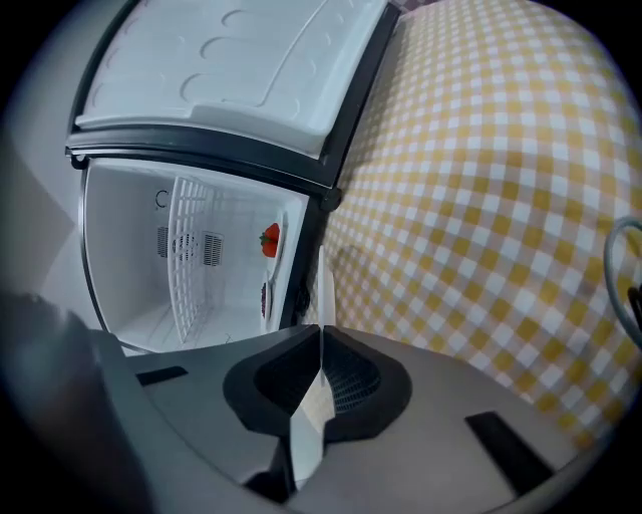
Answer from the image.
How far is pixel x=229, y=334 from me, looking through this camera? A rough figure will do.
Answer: It's roughly 34 cm from the lens.
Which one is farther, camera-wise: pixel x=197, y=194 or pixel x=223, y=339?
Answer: It would be pixel x=223, y=339.
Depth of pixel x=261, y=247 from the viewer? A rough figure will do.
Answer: 43 cm or so.
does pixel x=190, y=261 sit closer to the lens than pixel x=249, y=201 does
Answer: Yes
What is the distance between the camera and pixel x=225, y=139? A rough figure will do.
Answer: Somewhere near 12 cm.
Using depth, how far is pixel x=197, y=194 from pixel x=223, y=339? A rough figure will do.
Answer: 35 cm
